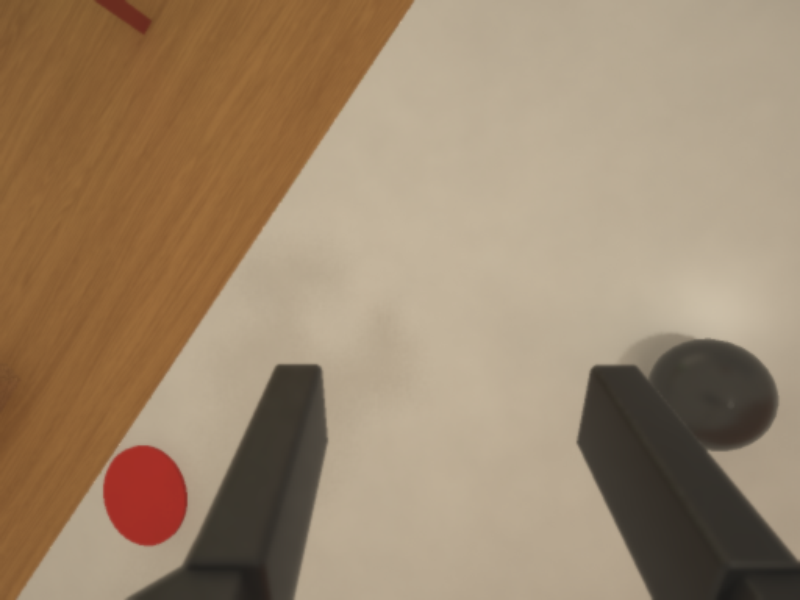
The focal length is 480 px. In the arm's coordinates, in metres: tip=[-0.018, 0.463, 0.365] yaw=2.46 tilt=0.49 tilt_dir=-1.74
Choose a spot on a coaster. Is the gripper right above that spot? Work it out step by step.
Coaster: pixel (144, 496)
Where the gripper would land: (510, 329)
Gap right in the image ≈ -0.326 m
Gap up in the image ≈ -0.157 m
Image right, in the arm's axes = (cos(yaw), sin(yaw)) = (cos(2.46), sin(2.46)) = (-0.777, 0.630)
Image up, in the arm's axes = (-sin(yaw), cos(yaw)) = (-0.630, -0.777)
Move = gap right · image right + gap up · image up = -0.326 · (-0.777, 0.630) + (-0.157) · (-0.630, -0.777) = (0.352, -0.083) m
Goal = tip + move = (-0.018, 0.463) + (0.352, -0.083) = (0.334, 0.380) m
Distance to move = √(0.352² + (-0.083)²) = 0.362 m
Lined up (within 0.02 m)? 0.362 ≥ 0.02, so no
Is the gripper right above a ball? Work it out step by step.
Ball: pixel (717, 392)
Where the gripper would land: (510, 329)
Gap right in the image ≈ 0.114 m
Gap up in the image ≈ -0.029 m
Image right, in the arm's axes = (cos(yaw), sin(yaw)) = (cos(2.46), sin(2.46)) = (-0.777, 0.630)
Image up, in the arm's axes = (-sin(yaw), cos(yaw)) = (-0.630, -0.777)
Move = gap right · image right + gap up · image up = 0.114 · (-0.777, 0.630) + (-0.029) · (-0.630, -0.777) = (-0.070, 0.094) m
Goal = tip + move = (-0.018, 0.463) + (-0.070, 0.094) = (-0.088, 0.557) m
Distance to move = √((-0.070)² + 0.094²) = 0.117 m
Lined up (within 0.02 m)? 0.117 ≥ 0.02, so no
